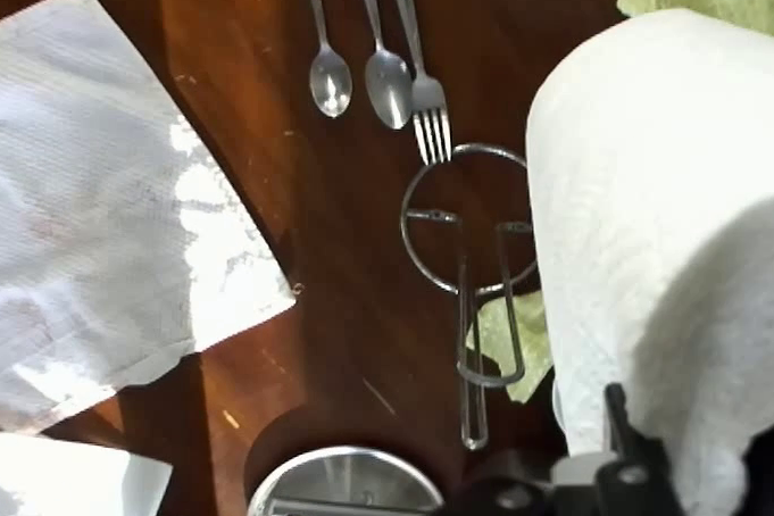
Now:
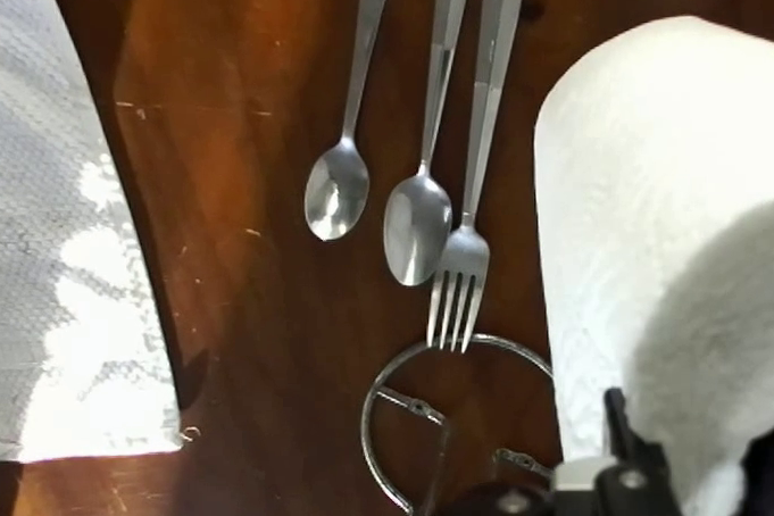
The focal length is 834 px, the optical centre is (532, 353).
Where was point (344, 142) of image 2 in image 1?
[323, 47]
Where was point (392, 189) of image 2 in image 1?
[364, 66]
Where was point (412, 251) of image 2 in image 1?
[392, 104]
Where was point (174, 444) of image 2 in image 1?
[290, 301]
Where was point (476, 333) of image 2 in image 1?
[454, 146]
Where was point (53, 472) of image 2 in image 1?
[220, 351]
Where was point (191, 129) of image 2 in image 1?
[226, 77]
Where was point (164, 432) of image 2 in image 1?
[281, 294]
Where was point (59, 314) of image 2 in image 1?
[188, 236]
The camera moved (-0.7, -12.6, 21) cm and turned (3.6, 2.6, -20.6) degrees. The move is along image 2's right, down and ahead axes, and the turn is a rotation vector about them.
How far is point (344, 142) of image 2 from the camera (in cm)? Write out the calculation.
Same point in image 1: (323, 47)
Lens distortion: small
Corrected for the turn = (323, 47) rotated by (-3.6, -2.6, 20.6) degrees = (399, 42)
Parallax in y = 42 - 142 = -100 px
Pixels from centre = 42 - 353 = -311 px
Depth = (focal length * move down - pixels from centre * move ahead) / parallax = (834 * (-12.6) - (-311) * 21) / (-100) = (-10508.4 - (-6531)) / (-100) = -3977.4 / (-100) = 39.8 cm
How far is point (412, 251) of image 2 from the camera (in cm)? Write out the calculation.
Same point in image 1: (392, 104)
Lens distortion: small
Corrected for the turn = (392, 104) rotated by (-3.6, -2.6, 20.6) degrees = (443, 118)
Parallax in y = 118 - 251 = -133 px
Pixels from centre = 118 - 353 = -235 px
Depth = (focal length * move down - pixels from centre * move ahead) / parallax = (834 * (-12.6) - (-235) * 21) / (-133) = (-10508.4 - (-4935)) / (-133) = -5573.4 / (-133) = 41.9 cm
